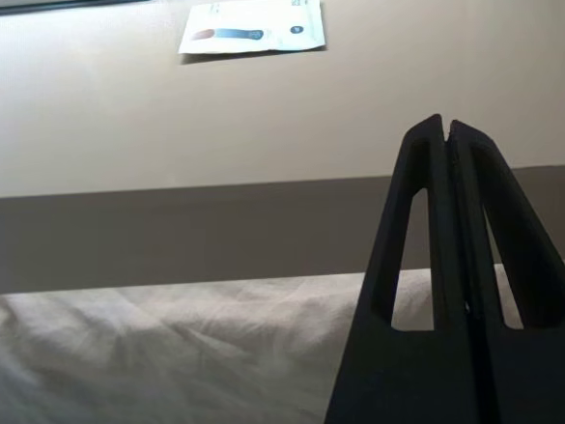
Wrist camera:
### Depth reading at the table seen at <62, 122>? In inches, please. Roughly is fine.
20

### What is the distance between the camera and the point at <211, 248>? In inches, please. Roughly is fine.
18

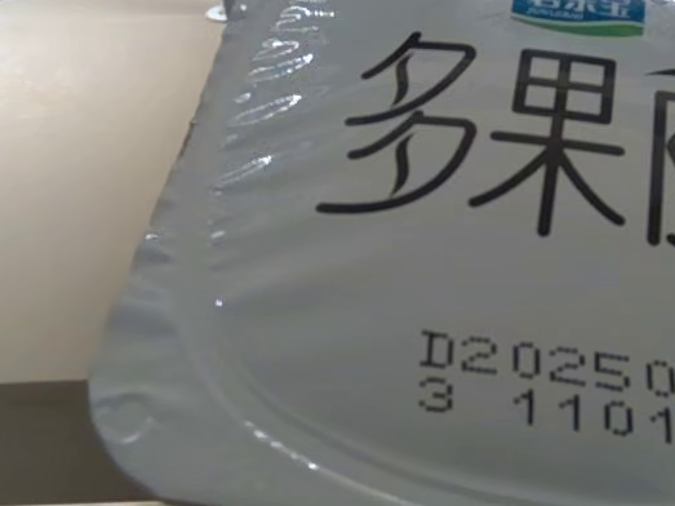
### Depth reading at the point at <14, 203>? In inches, please. Roughly is fine.
22

### What is the distance between the camera and the point at <32, 327>? In inches, please. Roughly is fine.
18

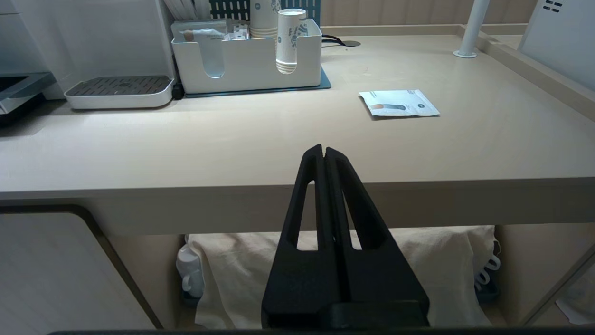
### Depth reading at the counter seen at <230, 138>? In inches, please. Roughly is fine.
19

### What is the distance between the camera and the point at <114, 134>? In inches, please. Roughly is fine.
20

